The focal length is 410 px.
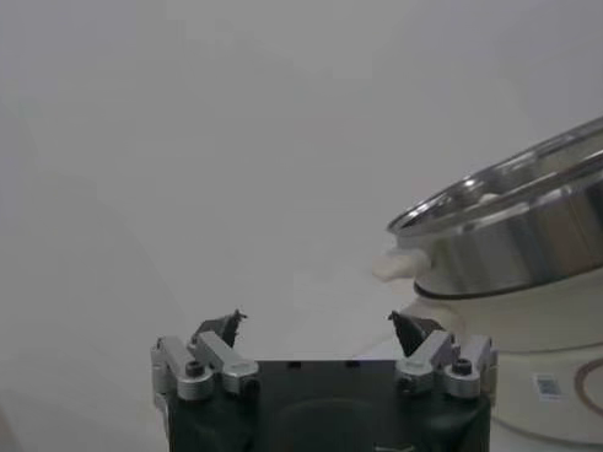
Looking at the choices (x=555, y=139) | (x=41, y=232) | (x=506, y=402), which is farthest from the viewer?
(x=41, y=232)

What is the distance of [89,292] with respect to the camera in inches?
23.33

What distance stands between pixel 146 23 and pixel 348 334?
60.1 cm

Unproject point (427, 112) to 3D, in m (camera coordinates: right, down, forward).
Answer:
(0.235, -0.211, 0.753)

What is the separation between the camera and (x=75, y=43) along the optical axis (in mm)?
589

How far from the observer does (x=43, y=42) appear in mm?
577

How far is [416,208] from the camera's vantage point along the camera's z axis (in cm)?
46.5

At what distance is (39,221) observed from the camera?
1.889 ft

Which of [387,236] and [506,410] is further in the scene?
[387,236]

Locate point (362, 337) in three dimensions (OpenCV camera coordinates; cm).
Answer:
(10.8, 19.6, 71.4)

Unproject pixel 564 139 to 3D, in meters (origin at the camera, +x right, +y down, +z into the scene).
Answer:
(0.294, -0.097, 0.454)

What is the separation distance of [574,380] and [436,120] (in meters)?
0.569

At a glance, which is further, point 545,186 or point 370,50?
point 370,50

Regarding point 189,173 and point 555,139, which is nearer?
point 555,139

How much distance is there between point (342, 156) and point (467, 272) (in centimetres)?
43.3

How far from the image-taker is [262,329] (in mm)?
668

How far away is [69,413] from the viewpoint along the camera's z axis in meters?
0.585

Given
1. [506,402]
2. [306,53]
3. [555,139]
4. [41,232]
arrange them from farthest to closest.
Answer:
1. [306,53]
2. [41,232]
3. [555,139]
4. [506,402]

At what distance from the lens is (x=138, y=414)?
2.006 ft

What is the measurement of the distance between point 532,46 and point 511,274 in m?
0.725

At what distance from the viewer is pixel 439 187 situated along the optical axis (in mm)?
759

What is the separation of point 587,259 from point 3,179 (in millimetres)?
686
